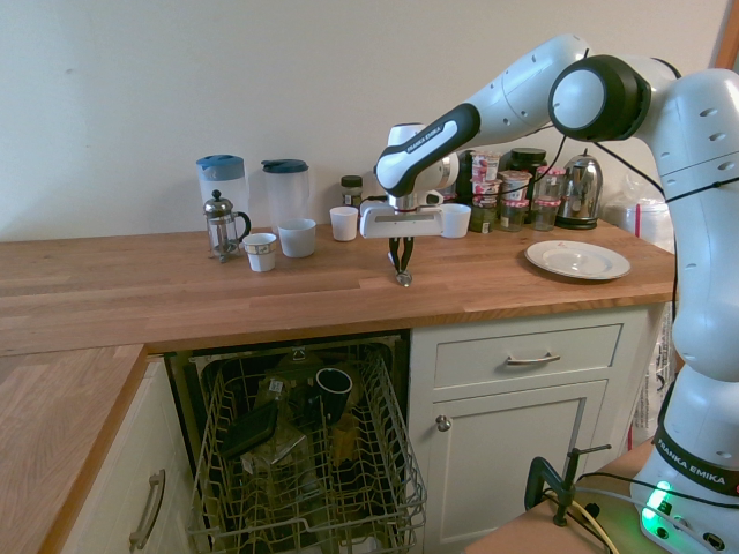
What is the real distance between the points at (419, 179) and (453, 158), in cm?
9.9
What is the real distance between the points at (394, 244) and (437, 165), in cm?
24.5
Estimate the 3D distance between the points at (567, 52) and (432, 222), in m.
0.492
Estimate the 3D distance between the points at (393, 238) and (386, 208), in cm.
7.8
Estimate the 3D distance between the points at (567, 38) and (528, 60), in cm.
5.7
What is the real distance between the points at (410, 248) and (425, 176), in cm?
24.6
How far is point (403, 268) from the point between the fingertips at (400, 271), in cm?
1.7
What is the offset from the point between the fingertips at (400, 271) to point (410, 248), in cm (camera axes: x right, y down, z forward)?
2.3, -5.5, -3.3
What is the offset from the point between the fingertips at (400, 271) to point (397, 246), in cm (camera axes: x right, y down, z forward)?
-0.8, -6.0, -4.1
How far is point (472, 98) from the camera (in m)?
0.759
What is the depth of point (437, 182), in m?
0.927
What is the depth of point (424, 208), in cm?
105.1
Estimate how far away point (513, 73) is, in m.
0.703
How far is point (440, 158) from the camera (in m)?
0.814
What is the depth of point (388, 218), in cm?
106.0
